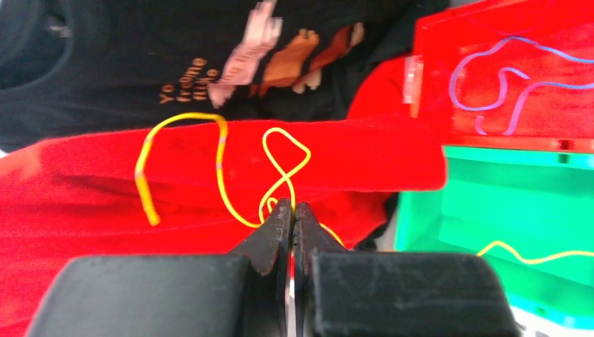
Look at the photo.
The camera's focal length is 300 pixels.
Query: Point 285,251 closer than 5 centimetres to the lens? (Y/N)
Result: N
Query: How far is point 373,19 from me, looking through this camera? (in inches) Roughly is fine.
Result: Estimated at 12 inches.
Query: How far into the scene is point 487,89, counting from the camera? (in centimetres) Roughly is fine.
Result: About 31 centimetres from the camera.
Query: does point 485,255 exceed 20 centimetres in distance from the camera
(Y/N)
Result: Y
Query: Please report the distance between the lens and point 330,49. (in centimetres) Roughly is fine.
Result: About 33 centimetres.
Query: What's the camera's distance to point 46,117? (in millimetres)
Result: 263 millimetres or so.
